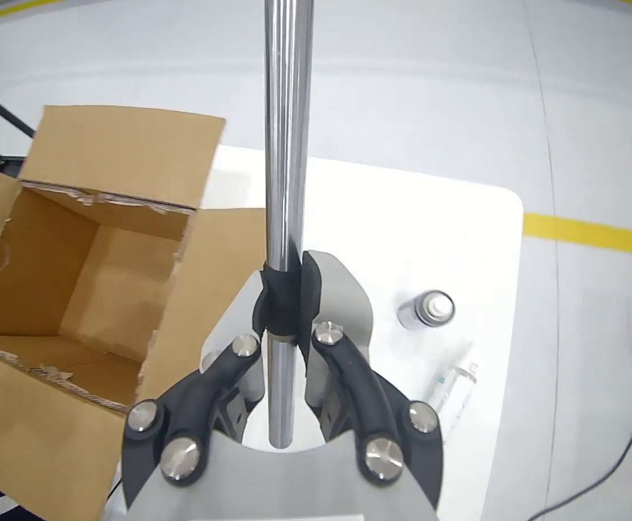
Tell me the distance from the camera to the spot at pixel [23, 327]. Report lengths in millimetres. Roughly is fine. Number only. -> 368
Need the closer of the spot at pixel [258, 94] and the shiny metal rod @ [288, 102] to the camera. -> shiny metal rod @ [288, 102]
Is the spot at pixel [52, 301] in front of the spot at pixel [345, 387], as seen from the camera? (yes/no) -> No
